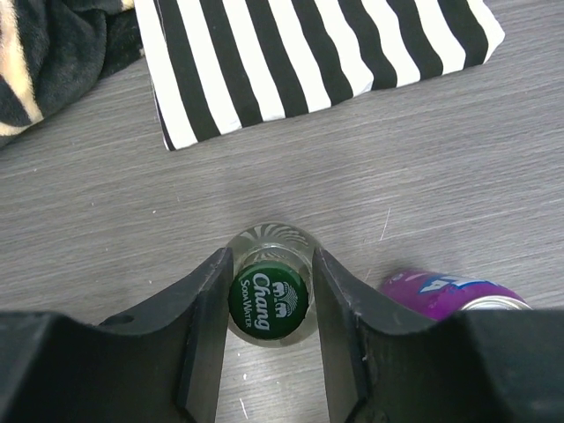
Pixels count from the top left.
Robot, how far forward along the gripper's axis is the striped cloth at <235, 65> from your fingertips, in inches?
about 7.8 in
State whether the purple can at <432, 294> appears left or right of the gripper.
right
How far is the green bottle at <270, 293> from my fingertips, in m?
about 0.033 m
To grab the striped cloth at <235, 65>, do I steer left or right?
left
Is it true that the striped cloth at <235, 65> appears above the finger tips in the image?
yes
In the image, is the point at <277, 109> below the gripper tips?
no
